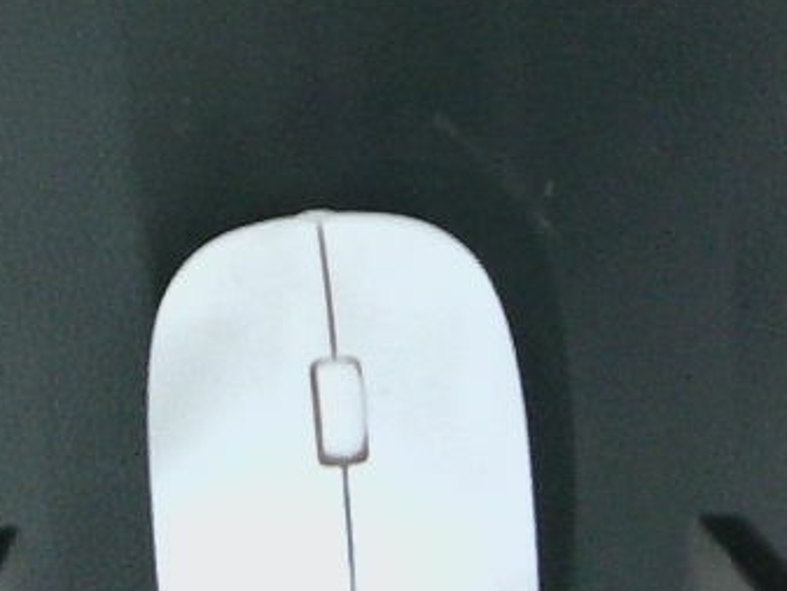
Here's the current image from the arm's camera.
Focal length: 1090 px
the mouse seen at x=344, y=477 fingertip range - 10 mm.
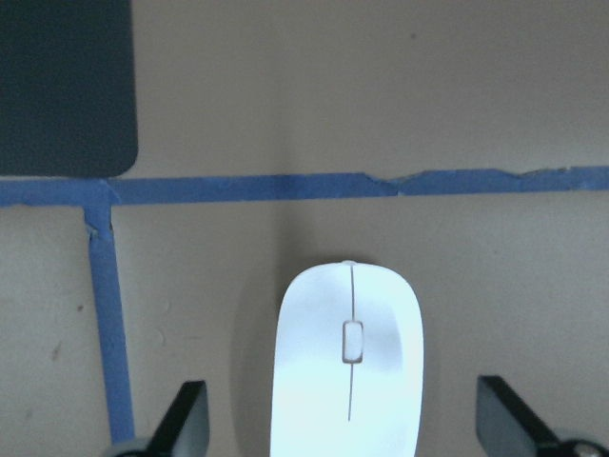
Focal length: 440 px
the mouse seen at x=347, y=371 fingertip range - 7 mm.
